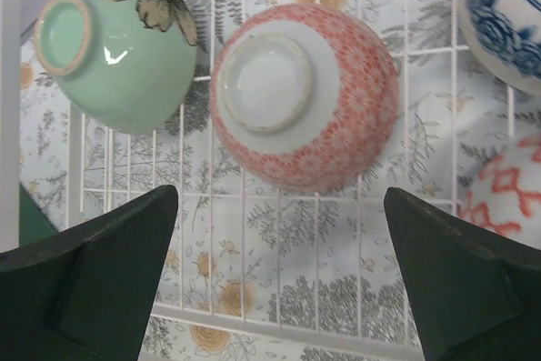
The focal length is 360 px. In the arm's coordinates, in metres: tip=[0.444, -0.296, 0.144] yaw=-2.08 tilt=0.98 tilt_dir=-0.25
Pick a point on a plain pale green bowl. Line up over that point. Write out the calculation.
Plain pale green bowl: pixel (115, 39)
Spot straight below the gripper: (313, 189)
Offset right in the picture ≈ -0.124 m
Offset up in the picture ≈ 0.092 m
Picture right, in the arm's axes = (cos(yaw), sin(yaw)) = (cos(-2.08), sin(-2.08)) = (-0.487, -0.873)
Picture up, in the arm's axes = (-sin(yaw), cos(yaw)) = (0.873, -0.487)
Move = offset right × picture right + offset up × picture up = -0.124 × (-0.487, -0.873) + 0.092 × (0.873, -0.487) = (0.141, 0.063) m
New position = tip + move = (0.444, -0.296) + (0.141, 0.063) = (0.585, -0.233) m
Length of the move = √(0.141² + 0.063²) = 0.154 m
Lined up before the move (within 0.02 m)? 0.154 ≥ 0.02, so no
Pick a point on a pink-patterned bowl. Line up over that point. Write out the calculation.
Pink-patterned bowl: pixel (304, 85)
Spot straight below the gripper: (313, 189)
Offset right in the picture ≈ 0.004 m
Offset up in the picture ≈ 0.050 m
Picture right, in the arm's axes = (cos(yaw), sin(yaw)) = (cos(-2.08), sin(-2.08)) = (-0.487, -0.873)
Picture up, in the arm's axes = (-sin(yaw), cos(yaw)) = (0.873, -0.487)
Move = offset right × picture right + offset up × picture up = 0.004 × (-0.487, -0.873) + 0.050 × (0.873, -0.487) = (0.042, -0.028) m
New position = tip + move = (0.444, -0.296) + (0.042, -0.028) = (0.486, -0.324) m
Length of the move = √(0.042² + (-0.028)²) = 0.050 m
Lined up before the move (within 0.02 m)? 0.050 ≥ 0.02, so no
